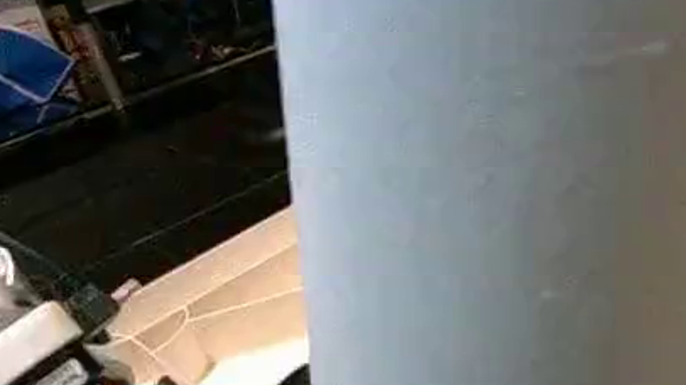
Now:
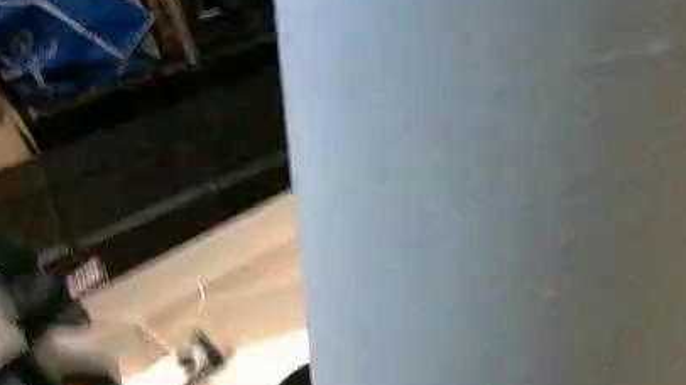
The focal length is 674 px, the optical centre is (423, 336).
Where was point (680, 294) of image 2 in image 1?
on the gripper
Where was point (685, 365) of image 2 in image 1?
on the gripper
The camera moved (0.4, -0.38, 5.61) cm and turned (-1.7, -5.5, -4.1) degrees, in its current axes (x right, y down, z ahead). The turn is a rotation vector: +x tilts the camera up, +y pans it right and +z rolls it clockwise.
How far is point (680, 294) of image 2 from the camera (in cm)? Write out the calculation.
Match in image 1: it moves with the camera, so can't triangulate
Depth ~ 5.2 cm
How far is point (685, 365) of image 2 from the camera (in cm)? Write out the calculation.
Match in image 1: it moves with the camera, so can't triangulate
Depth ~ 5.6 cm
